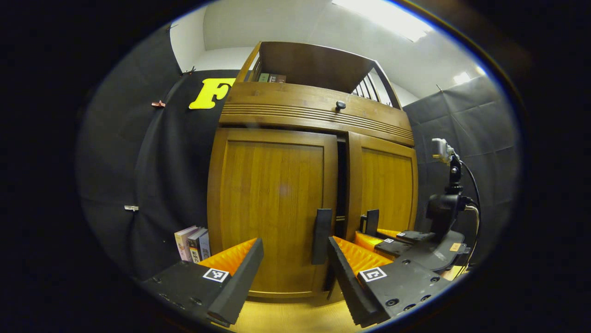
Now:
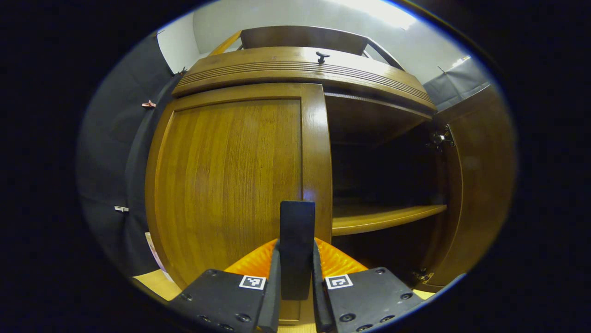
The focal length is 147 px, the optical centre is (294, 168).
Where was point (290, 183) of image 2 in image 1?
[316, 199]
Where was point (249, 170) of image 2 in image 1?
[295, 191]
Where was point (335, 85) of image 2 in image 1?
[346, 134]
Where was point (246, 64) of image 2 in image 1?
[284, 106]
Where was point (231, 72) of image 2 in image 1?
[273, 113]
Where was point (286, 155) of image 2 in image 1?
[315, 183]
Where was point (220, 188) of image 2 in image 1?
[276, 201]
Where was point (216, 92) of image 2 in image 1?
[265, 132]
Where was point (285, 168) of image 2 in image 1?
[314, 191]
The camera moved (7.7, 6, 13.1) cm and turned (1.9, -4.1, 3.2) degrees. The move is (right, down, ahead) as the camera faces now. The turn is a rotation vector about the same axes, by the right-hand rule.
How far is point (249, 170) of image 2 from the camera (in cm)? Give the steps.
Same point in image 1: (295, 191)
Lens distortion: small
Without the rotation = (295, 191) rotated by (-1.9, 4.1, -3.2) degrees = (307, 196)
Shift in x = 307 - 249 = 58 px
Pixels from centre = 307 - 294 = 13 px
Depth = (focal length * move right - pixels from centre * move ahead) / shift = (147 * 7.7 - 13 * 13.1) / 58 = (1131.9 - 170.3) / 58 = 961.6 / 58 = 16.6 cm
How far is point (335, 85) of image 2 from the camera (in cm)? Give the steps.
Same point in image 1: (346, 134)
Lens distortion: too large to triangulate
Estimated depth: about 19.5 cm
